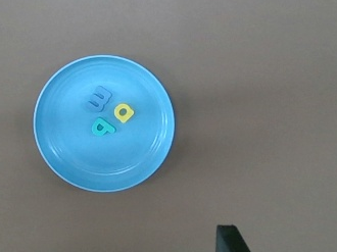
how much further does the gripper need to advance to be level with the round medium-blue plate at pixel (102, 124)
~0.403 m
